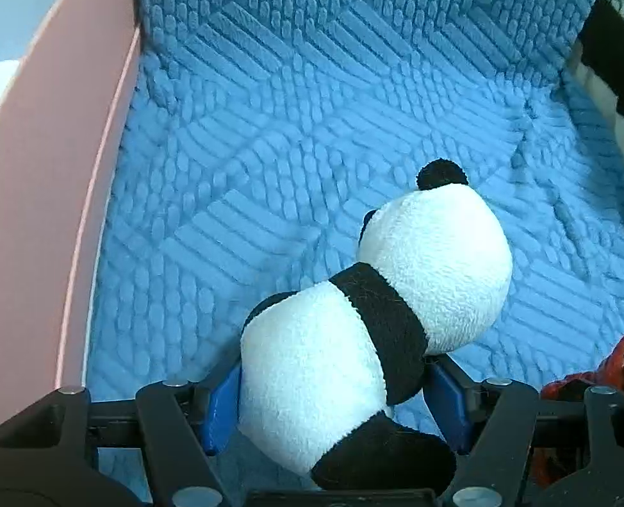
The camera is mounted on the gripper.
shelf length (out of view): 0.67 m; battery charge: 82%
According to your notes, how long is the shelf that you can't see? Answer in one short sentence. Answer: The shelf is 0.67 m long.
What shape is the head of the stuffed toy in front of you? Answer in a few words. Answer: Round, like a ball.
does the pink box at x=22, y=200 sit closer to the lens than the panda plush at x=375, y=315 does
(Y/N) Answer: N
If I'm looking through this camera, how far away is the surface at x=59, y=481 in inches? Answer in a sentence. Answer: Looking through the camera, the surface at x=59, y=481 is about 2.3 in away.
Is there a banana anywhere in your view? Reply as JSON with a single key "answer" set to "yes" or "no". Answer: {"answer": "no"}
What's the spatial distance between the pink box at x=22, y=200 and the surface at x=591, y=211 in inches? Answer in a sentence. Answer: The pink box at x=22, y=200 and the surface at x=591, y=211 sit about 13.7 in from each other.
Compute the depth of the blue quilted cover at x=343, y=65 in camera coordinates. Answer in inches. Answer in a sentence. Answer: From the lens, the blue quilted cover at x=343, y=65 is about 13.8 in away.
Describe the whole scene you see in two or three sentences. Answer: A black and white panda plush lies on a blue textured blanket, between the two blue-padded jaws of a black gripper. A pink panel runs along the left side. Something red is partly visible at the lower right, and something black and white shows at the upper right edge.
